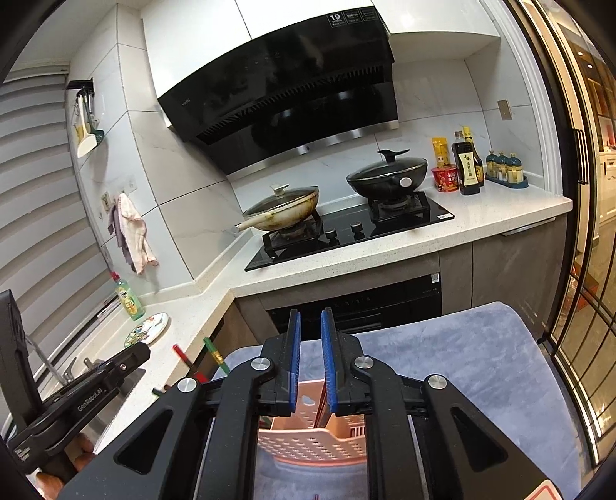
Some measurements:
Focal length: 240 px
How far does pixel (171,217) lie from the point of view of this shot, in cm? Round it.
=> about 75 centimeters
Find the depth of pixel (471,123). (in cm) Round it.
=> about 89 centimeters
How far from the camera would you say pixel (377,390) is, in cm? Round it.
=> about 6 centimeters
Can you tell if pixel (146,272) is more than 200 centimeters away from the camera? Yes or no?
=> no
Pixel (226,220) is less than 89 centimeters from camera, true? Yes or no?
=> no
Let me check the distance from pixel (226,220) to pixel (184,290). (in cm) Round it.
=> about 43 centimeters
